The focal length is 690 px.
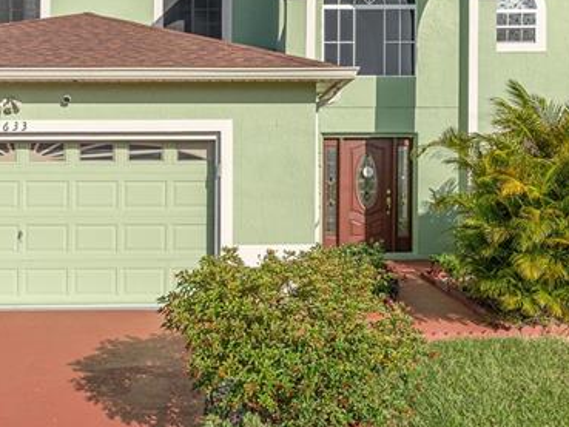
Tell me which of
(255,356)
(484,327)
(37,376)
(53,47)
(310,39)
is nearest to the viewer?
(255,356)

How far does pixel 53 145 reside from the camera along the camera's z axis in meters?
9.53

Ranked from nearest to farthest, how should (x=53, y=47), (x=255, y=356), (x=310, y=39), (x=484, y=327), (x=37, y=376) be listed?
(x=255, y=356)
(x=37, y=376)
(x=484, y=327)
(x=53, y=47)
(x=310, y=39)

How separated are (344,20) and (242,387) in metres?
10.0

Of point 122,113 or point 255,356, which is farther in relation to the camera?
point 122,113

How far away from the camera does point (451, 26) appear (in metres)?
13.4

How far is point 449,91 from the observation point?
13.2 metres

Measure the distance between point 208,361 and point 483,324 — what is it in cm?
474

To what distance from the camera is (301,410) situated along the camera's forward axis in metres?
4.77

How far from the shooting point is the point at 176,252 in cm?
973

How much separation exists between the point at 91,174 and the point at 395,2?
282 inches

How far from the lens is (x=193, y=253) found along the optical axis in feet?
32.0

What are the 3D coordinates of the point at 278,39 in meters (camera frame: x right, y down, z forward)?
(-0.13, -3.27, 12.68)

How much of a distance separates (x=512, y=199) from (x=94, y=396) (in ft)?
16.7

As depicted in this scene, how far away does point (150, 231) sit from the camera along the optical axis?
31.8 feet

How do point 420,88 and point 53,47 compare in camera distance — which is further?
point 420,88

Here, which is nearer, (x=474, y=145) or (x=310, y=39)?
(x=474, y=145)

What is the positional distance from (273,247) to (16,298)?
3661 millimetres

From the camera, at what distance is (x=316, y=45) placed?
12416 millimetres

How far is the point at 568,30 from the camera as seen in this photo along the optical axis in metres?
14.1

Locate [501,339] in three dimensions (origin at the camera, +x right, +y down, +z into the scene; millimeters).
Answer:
(2418, 1399, 7790)

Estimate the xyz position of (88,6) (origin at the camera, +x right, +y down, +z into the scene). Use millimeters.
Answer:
(-4065, -4289, 13935)

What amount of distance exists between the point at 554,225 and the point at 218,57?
4.93 m
